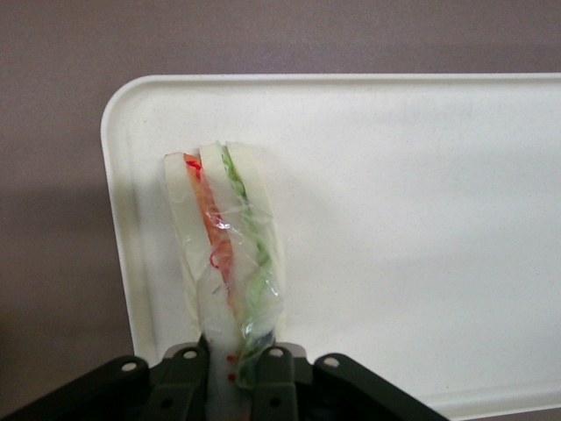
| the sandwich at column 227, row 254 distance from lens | 0.137 m |
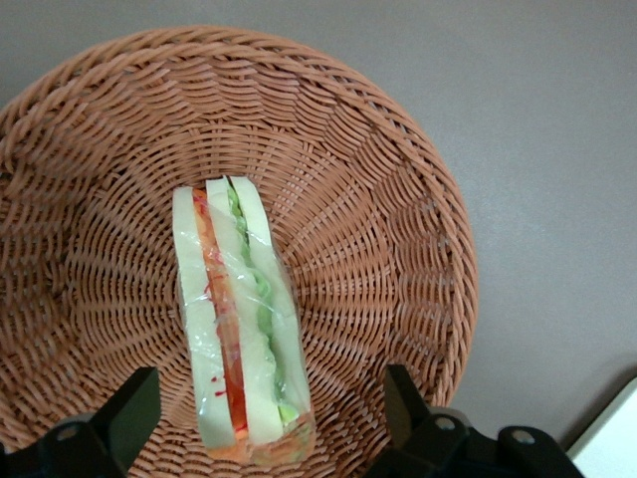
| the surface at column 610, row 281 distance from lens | 0.281 m |
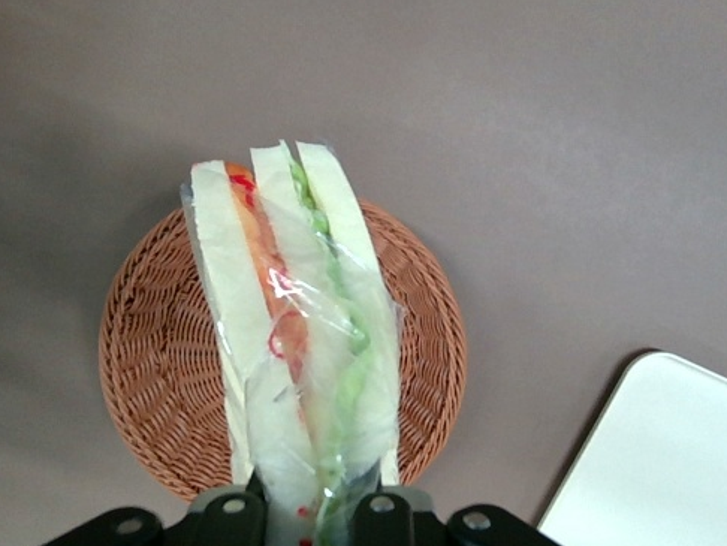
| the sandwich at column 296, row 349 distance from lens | 0.133 m |
